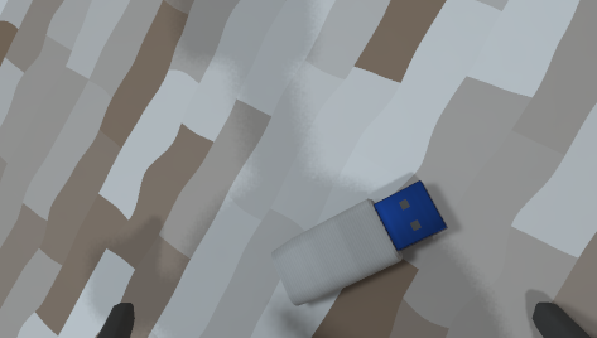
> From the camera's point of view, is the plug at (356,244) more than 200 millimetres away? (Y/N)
N
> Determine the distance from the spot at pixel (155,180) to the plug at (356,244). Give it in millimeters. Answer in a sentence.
Taking depth into account, the spot at pixel (155,180) and the plug at (356,244) are 65 millimetres apart.
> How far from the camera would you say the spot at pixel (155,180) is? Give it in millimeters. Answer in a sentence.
Looking through the camera, the spot at pixel (155,180) is about 152 millimetres away.
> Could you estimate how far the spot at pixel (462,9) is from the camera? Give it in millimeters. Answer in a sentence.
Along the camera's viewing axis, the spot at pixel (462,9) is 130 millimetres out.
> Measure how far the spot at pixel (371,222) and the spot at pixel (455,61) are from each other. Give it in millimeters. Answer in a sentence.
The direct distance between the spot at pixel (371,222) and the spot at pixel (455,61) works out to 43 millimetres.
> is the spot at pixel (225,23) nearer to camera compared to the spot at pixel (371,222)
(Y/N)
N
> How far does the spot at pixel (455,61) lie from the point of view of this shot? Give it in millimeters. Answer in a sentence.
The estimated depth of the spot at pixel (455,61) from the camera is 129 millimetres.
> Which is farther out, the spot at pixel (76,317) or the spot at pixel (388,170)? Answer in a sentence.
Between the spot at pixel (76,317) and the spot at pixel (388,170), the one lying at greater depth is the spot at pixel (76,317).
